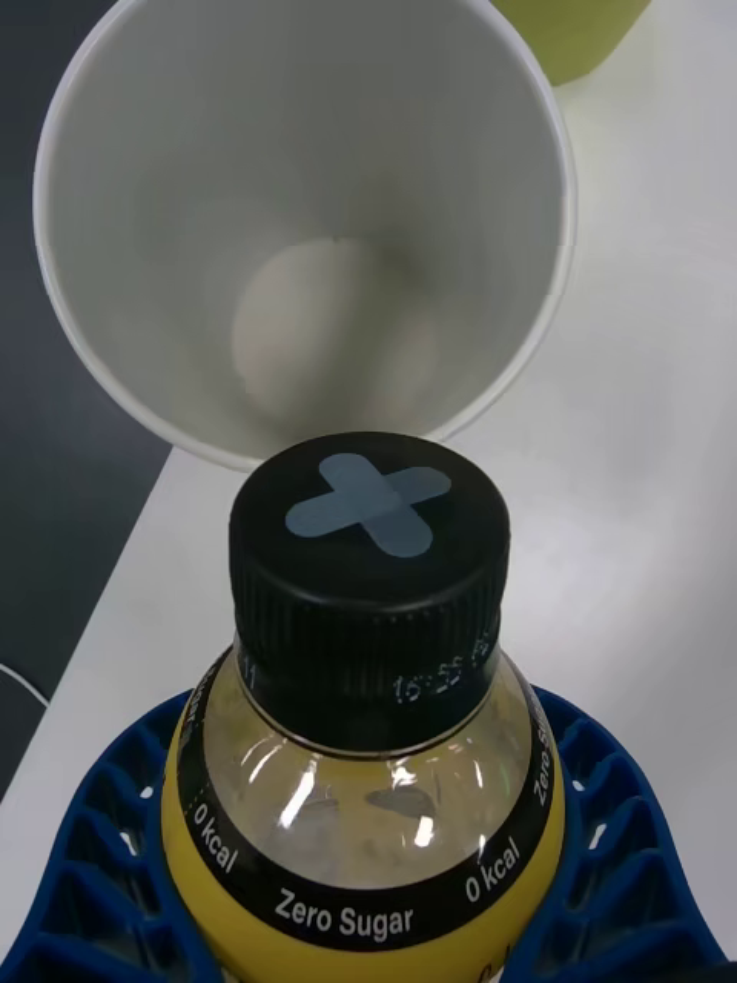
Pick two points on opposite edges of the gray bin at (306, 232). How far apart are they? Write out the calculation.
Real span ≈ 20.3 cm
Edge pixels: (36, 236), (573, 236)
Apparent span = 573 − 36 = 537 px
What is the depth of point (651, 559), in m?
0.460
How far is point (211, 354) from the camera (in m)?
0.415
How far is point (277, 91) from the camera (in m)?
0.291
